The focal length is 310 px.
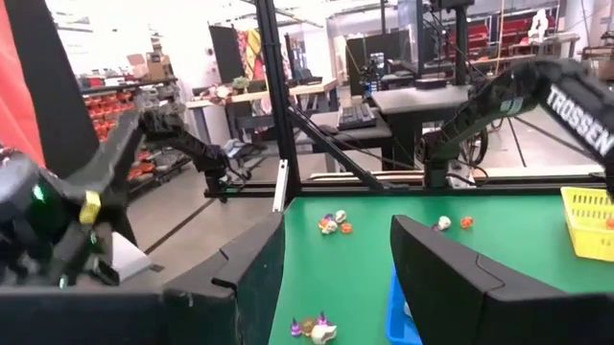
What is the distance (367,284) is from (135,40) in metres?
3.704

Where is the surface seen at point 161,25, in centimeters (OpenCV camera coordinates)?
(-152.7, -154.5, 320.4)

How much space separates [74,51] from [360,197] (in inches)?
134.05

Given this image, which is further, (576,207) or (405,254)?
(576,207)

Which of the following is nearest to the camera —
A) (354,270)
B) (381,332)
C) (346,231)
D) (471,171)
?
(381,332)

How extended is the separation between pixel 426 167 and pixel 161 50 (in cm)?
344.7

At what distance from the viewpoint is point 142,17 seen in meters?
3.173

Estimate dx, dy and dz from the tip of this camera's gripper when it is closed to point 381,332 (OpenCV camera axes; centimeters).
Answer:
(7.6, 17.1, 25.9)

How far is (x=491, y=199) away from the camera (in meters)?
0.614

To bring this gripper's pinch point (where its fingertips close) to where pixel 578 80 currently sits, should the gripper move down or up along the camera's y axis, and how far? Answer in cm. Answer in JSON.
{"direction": "up", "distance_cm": 11.5}

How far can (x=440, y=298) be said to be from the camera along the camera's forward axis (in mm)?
73

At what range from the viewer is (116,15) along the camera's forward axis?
3075mm

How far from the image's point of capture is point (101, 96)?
113.12 inches

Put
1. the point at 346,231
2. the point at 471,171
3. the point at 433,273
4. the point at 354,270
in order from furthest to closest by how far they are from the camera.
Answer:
the point at 471,171
the point at 346,231
the point at 354,270
the point at 433,273

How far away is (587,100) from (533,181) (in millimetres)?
414

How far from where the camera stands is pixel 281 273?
0.097 metres

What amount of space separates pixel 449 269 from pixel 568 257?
511 mm

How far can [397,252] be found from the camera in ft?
0.322

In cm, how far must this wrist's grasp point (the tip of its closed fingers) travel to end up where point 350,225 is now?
48.9

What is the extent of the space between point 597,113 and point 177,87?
3.628 m

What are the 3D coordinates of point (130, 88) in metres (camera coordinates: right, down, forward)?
(-1.763, -0.846, 3.064)

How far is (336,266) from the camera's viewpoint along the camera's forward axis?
1.608 feet

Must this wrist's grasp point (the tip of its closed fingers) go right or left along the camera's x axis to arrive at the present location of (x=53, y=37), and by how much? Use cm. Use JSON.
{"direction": "left", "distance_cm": 64.3}

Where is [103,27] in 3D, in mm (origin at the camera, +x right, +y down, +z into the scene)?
(-2030, -1449, 3038)

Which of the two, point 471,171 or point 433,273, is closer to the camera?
point 433,273

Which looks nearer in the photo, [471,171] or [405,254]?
[405,254]

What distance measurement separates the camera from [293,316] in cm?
40.7
